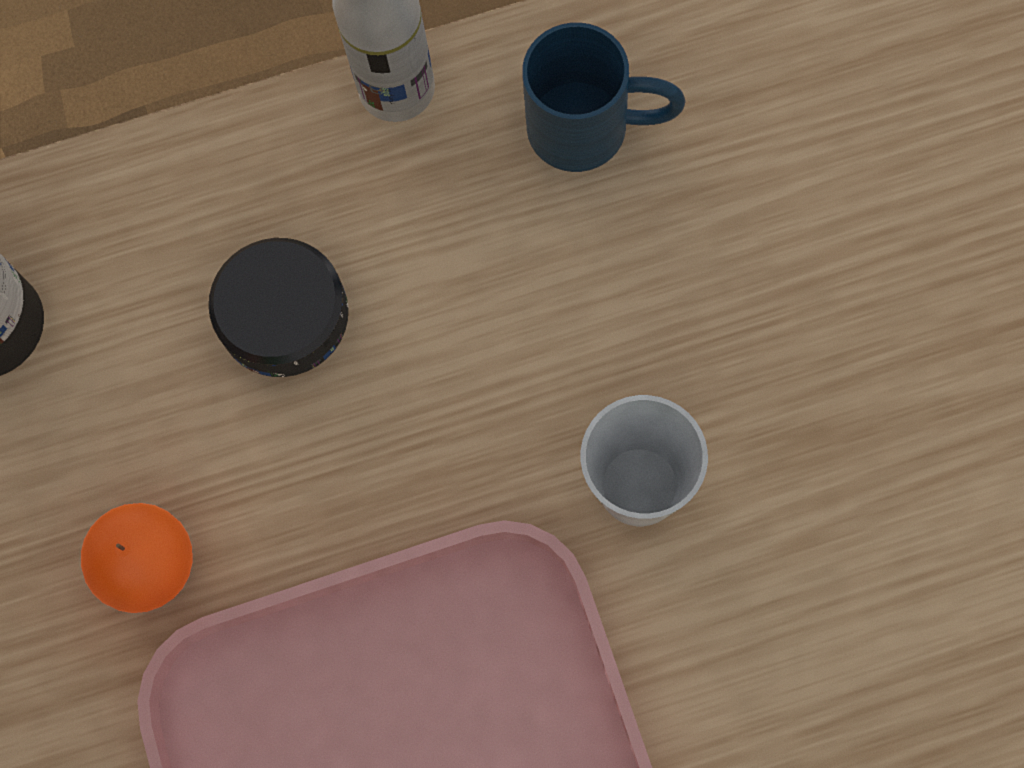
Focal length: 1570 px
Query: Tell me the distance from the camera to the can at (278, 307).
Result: 38.6 inches.
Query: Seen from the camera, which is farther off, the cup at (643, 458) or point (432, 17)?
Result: Point (432, 17).
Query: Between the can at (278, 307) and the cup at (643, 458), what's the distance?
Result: 9.7 inches.
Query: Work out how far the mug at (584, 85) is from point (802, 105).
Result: 5.7 inches.
